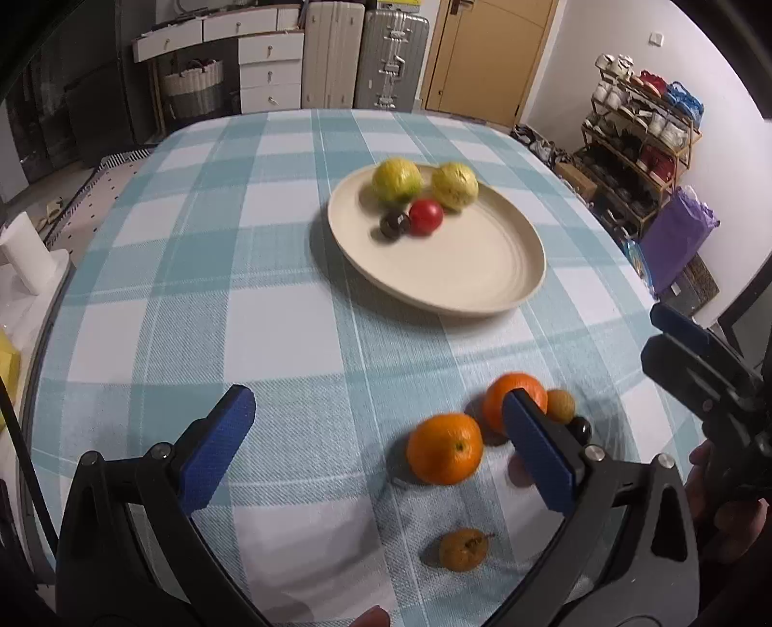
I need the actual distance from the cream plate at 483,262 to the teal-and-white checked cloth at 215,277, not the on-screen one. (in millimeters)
227 millimeters.
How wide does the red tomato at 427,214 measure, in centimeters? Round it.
3 centimeters.
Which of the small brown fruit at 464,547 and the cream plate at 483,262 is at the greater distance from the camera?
The cream plate.
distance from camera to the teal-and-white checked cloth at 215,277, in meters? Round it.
0.21 meters.
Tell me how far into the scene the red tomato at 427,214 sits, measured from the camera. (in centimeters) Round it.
25 centimeters.
